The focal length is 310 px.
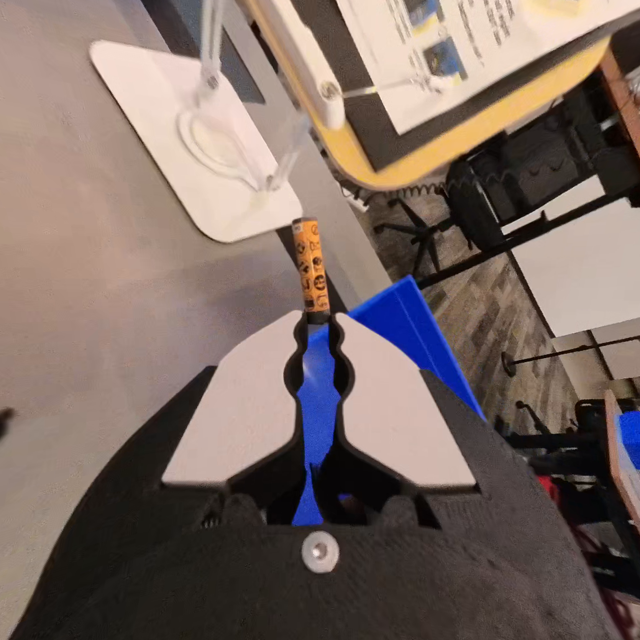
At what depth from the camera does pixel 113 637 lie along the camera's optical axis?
3.8cm

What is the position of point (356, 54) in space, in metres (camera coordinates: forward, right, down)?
(0.235, 0.027, -0.191)

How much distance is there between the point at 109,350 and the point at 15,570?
0.450ft

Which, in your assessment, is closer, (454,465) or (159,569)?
(159,569)

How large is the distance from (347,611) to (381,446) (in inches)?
1.28

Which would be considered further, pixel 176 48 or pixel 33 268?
pixel 176 48

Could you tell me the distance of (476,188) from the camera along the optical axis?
1930 mm

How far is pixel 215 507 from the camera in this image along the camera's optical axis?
59 millimetres

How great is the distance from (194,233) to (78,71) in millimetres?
172

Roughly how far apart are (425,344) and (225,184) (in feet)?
1.00

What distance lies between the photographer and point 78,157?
273 millimetres

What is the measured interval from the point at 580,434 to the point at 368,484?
8.074ft

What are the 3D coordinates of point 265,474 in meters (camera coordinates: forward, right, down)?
(0.065, -0.012, 0.034)

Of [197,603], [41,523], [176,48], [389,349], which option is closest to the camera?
[197,603]

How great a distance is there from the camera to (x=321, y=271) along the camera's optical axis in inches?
5.12

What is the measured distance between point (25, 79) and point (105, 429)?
0.29 metres

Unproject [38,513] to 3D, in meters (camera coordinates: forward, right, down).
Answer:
(0.183, -0.172, 0.119)

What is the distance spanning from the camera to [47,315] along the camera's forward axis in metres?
0.22

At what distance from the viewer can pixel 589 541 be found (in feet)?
7.93

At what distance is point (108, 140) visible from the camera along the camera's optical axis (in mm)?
296

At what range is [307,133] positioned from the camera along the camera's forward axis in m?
0.29

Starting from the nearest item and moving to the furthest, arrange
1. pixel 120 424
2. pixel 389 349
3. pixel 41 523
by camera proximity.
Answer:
1. pixel 389 349
2. pixel 41 523
3. pixel 120 424

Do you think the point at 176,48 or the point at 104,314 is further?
the point at 176,48
